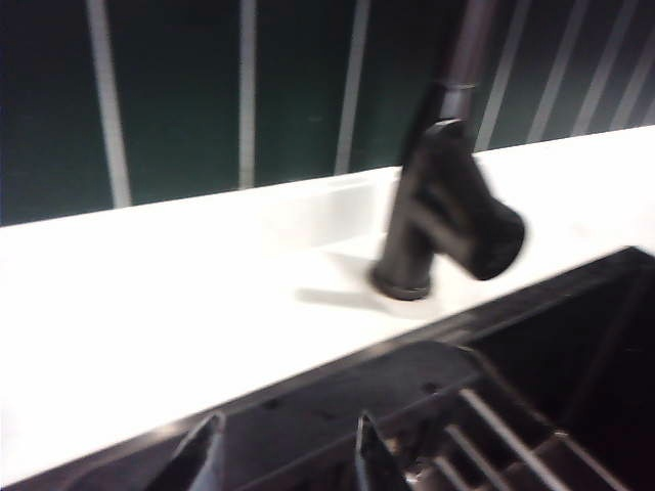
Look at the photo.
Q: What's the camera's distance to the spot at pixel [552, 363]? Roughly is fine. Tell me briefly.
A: Looks like 15 inches.
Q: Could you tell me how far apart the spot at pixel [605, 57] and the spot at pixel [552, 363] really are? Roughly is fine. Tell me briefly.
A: I'd say 12 inches.
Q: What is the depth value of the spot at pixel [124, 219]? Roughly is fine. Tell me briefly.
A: It's 11 inches away.
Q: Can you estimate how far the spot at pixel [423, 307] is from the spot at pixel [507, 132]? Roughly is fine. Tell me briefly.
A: The distance is about 9 inches.
